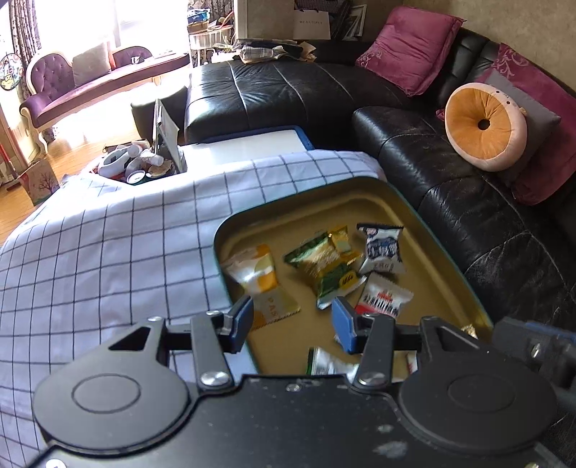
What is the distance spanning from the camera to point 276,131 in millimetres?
1027

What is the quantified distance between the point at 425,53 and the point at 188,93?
4.568 feet

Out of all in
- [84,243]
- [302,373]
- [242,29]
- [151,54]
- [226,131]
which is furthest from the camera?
[151,54]

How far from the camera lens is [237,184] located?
0.33 meters

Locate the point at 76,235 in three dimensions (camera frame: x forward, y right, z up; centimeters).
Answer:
(26.2, -28.4, 0.1)

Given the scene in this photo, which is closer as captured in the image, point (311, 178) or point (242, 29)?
point (311, 178)

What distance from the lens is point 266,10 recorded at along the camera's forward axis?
1.39 meters

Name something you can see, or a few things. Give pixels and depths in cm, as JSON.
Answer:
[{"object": "navy-and-white snack pouch", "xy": [382, 248], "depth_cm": 25.6}, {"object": "small gold-wrapped candy", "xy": [337, 239], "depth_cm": 26.9}, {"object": "green-and-yellow foil snack packet", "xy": [326, 266], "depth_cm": 23.9}, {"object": "orange-and-white wrapper", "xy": [256, 274], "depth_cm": 24.4}, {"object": "white check tablecloth", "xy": [108, 245], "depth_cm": 26.1}]

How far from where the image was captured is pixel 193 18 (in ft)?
4.67

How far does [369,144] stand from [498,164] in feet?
1.70

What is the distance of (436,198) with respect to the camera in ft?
2.45

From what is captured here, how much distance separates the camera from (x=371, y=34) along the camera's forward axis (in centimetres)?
165.3

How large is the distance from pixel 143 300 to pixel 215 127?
3.004 feet

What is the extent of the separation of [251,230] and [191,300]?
0.315ft

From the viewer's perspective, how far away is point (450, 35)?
3.289ft

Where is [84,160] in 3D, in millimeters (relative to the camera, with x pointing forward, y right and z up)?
(1592, -1693, 608)

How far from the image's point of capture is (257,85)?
1.18 meters

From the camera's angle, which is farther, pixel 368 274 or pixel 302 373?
pixel 368 274
